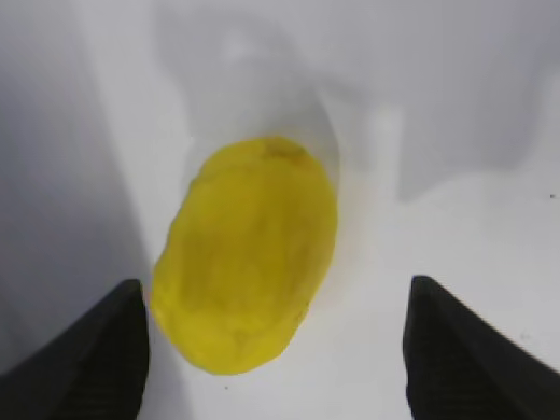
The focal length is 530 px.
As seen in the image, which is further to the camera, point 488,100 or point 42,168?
point 42,168

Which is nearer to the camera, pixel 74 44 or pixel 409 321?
pixel 409 321

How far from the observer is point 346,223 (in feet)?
0.55

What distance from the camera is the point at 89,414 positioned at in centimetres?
8.6

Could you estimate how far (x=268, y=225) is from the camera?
5.45 inches

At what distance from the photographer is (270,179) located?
0.14m

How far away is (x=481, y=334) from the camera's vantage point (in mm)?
93

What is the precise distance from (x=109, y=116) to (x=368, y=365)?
12.6cm

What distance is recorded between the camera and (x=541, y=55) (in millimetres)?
139

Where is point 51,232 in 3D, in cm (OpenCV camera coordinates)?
(-9.0, 0.9, 21.0)

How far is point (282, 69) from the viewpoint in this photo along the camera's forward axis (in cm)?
16.6

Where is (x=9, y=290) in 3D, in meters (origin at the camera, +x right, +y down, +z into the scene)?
(-0.113, 0.034, 0.223)

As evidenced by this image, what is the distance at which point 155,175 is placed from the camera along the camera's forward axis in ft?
0.62

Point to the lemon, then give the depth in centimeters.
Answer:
(247, 254), 13.6 centimeters

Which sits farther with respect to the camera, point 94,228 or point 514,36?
point 94,228

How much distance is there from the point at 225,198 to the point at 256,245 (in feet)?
0.05

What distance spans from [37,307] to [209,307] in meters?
0.12

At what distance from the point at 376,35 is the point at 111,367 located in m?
0.11
